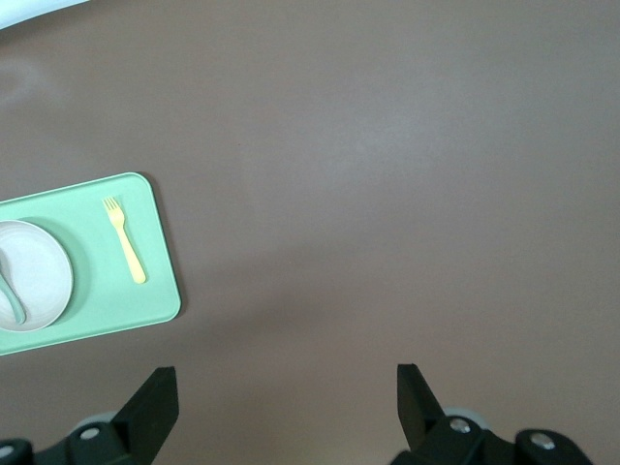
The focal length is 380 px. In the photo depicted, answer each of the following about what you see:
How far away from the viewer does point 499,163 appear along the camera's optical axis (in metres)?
0.610

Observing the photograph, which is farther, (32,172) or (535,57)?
(32,172)

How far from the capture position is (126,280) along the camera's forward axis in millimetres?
656

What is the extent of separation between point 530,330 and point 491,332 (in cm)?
6.6

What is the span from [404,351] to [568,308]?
0.286 m

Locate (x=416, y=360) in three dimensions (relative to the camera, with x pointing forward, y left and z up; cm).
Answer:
(65.4, -18.1, -22.2)

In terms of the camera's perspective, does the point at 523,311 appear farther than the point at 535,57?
Yes

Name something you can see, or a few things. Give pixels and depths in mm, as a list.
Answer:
- tray (145, 290): 657 mm
- plate (38, 275): 657 mm
- fork (127, 247): 648 mm

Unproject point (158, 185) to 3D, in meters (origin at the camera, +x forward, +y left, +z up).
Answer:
(0.638, 0.263, 0.083)

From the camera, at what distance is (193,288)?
65.6cm

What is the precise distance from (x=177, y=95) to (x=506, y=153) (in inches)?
21.60

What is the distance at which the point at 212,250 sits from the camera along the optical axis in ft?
2.123

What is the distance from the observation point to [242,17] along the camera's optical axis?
60.0 cm

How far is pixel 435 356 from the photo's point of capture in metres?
0.652

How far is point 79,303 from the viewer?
0.665 meters

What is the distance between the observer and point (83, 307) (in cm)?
66.5

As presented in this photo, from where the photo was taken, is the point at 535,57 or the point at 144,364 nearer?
the point at 535,57

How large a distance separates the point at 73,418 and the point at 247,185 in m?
0.549
